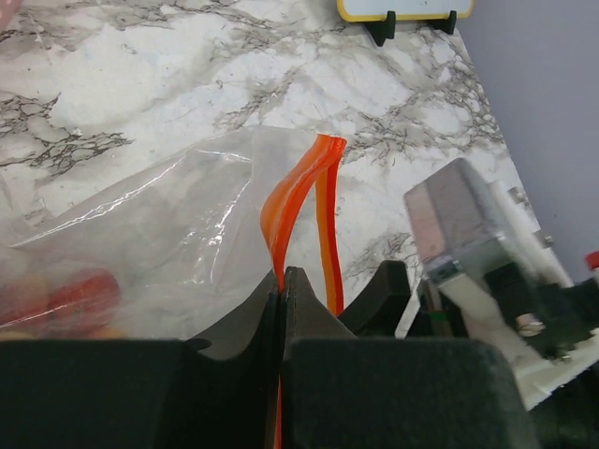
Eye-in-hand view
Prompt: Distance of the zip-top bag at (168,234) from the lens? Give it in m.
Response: About 0.292 m.

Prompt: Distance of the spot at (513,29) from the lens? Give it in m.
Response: About 0.559 m.

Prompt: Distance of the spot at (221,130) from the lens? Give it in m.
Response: About 0.334 m.

